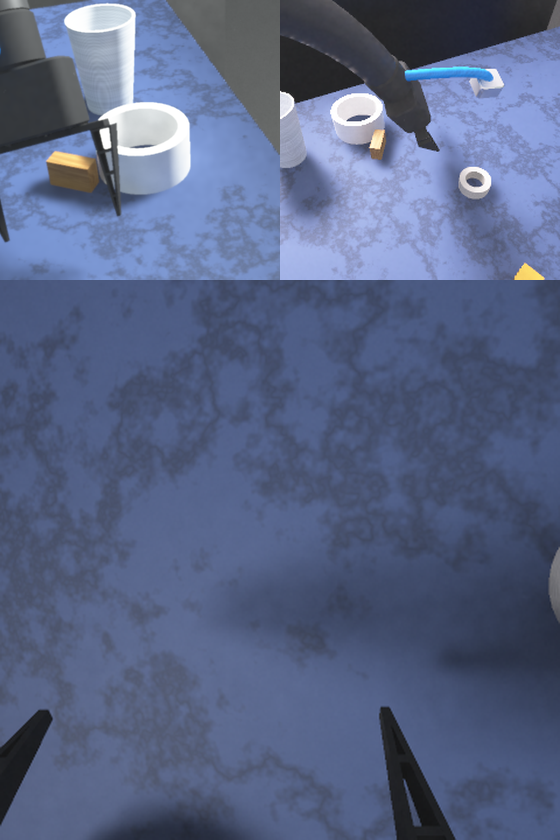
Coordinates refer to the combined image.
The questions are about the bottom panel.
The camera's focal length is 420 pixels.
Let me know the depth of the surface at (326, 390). 14.3 cm
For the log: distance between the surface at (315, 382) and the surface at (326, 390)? 0.5 cm
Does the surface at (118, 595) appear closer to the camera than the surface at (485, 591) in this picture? Nope
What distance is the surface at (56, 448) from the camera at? 18.0 cm
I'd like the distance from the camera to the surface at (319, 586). 15.0 cm
